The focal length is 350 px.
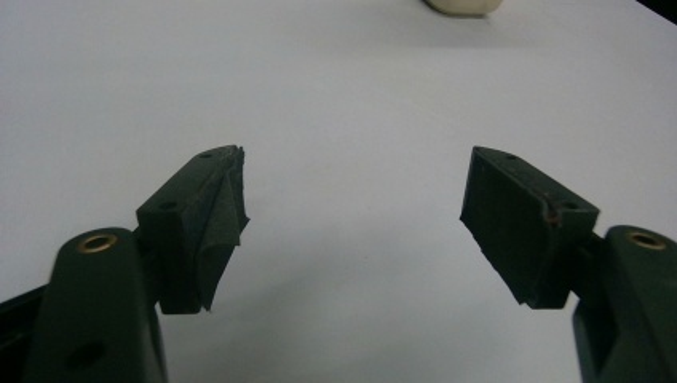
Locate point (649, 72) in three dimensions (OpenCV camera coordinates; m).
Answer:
(0.323, -0.123, 0.356)

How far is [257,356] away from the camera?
10.4 cm

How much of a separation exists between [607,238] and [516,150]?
152 millimetres

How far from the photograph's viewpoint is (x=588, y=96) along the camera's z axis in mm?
284

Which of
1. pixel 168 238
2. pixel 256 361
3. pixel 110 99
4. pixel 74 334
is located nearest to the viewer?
pixel 74 334

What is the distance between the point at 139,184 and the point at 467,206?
0.384ft

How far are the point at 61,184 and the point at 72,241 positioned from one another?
0.070m

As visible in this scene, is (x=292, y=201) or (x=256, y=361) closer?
(x=256, y=361)

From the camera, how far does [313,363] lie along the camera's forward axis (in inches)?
4.18

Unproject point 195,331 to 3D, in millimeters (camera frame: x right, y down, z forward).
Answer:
(-43, 42, 104)

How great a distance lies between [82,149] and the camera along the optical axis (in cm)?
13.3

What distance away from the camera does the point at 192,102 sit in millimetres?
163

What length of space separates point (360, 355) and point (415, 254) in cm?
4.8

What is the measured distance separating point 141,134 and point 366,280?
0.361 ft

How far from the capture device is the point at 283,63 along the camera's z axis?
204mm

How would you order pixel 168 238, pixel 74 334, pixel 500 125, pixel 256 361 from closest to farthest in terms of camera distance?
pixel 74 334
pixel 168 238
pixel 256 361
pixel 500 125

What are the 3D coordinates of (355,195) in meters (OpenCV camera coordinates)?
(0.008, 0.002, 0.153)

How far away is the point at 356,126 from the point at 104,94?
4.67 inches

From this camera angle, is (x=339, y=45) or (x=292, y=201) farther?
(x=339, y=45)

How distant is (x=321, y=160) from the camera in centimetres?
16.2

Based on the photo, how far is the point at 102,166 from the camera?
0.130 m

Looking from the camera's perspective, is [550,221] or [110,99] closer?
[550,221]

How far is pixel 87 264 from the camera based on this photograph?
6.3 centimetres
